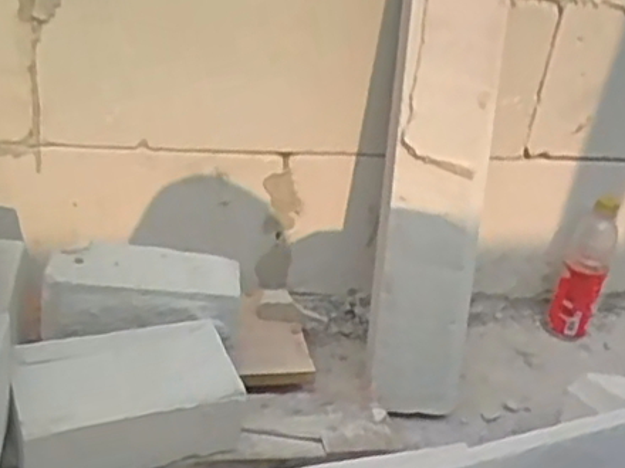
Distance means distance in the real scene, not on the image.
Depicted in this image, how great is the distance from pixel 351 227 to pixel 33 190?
15.88 inches

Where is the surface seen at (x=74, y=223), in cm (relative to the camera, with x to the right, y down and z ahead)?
(-28.7, -1.3, 100.1)

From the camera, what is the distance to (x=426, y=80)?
0.92 meters

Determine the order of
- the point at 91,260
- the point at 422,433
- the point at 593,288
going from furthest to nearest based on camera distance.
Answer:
1. the point at 593,288
2. the point at 422,433
3. the point at 91,260

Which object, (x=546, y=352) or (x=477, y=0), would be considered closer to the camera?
(x=477, y=0)

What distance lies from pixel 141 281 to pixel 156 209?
193mm

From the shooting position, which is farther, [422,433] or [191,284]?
[422,433]

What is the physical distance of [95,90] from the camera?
95.6cm

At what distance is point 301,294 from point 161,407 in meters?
0.43

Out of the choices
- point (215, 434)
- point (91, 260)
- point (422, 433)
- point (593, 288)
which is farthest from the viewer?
point (593, 288)

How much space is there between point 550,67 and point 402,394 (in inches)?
18.24

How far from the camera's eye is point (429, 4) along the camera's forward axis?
0.92m

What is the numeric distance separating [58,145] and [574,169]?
68.2cm

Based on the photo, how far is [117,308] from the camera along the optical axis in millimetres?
822

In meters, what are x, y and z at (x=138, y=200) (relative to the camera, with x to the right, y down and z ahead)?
(-0.210, -0.040, 1.008)

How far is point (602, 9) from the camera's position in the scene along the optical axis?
1.10 meters

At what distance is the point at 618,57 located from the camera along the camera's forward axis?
113.1 cm

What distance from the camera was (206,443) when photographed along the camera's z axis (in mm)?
774

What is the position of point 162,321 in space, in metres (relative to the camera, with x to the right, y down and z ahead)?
(-0.147, 0.086, 0.818)

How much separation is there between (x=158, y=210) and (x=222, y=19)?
23.6 cm

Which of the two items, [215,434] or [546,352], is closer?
[215,434]

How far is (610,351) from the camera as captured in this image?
1.21m

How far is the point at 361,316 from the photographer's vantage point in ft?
3.74
